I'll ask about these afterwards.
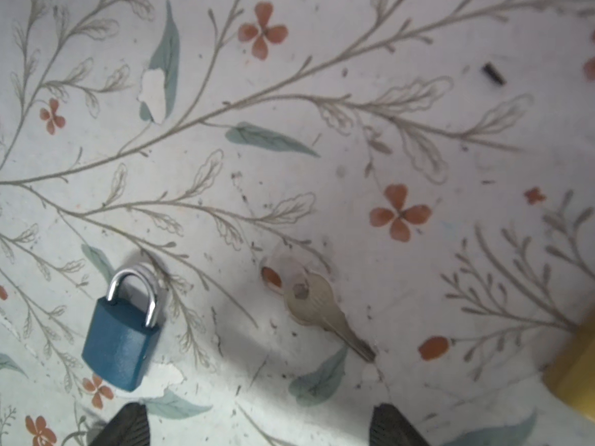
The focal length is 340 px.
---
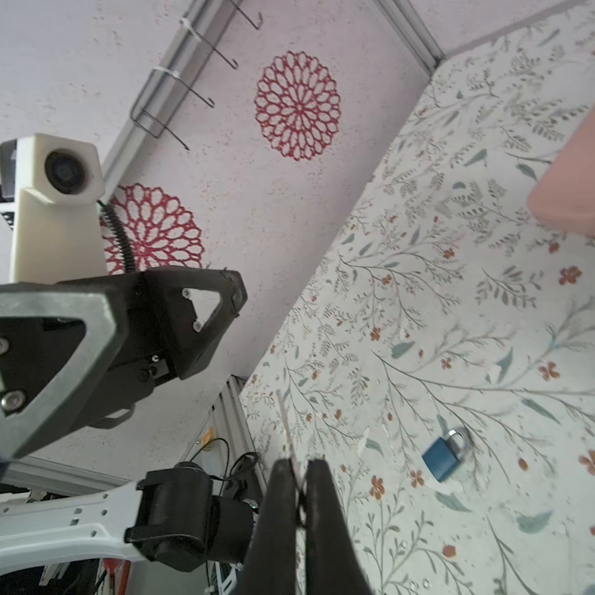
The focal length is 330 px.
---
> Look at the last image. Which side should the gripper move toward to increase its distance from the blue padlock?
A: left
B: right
A
